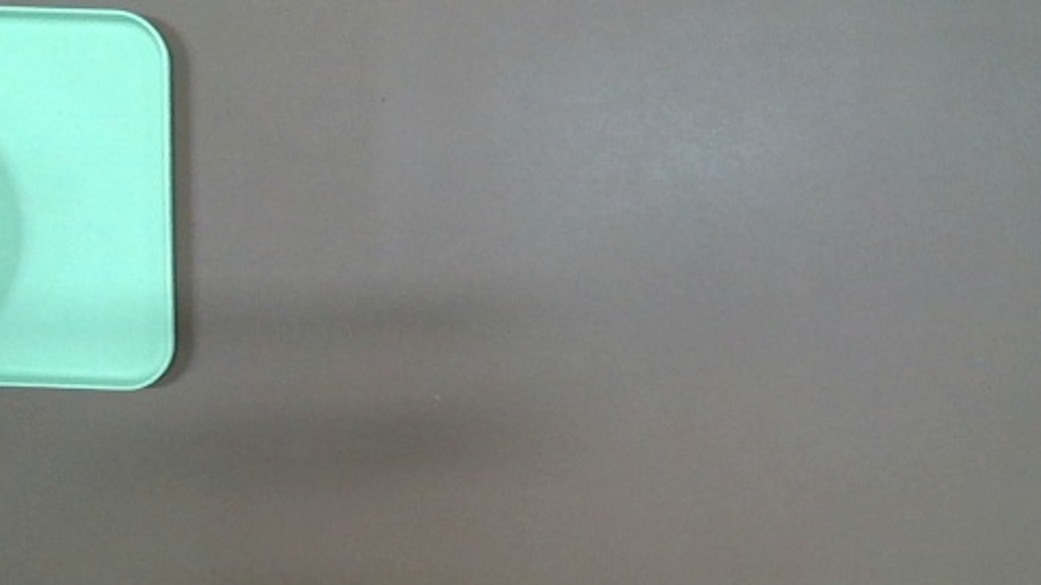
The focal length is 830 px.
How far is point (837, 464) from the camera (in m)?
0.610
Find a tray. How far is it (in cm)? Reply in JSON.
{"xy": [45, 99], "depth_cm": 57.5}
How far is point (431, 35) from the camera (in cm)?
57.3
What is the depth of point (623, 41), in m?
0.574
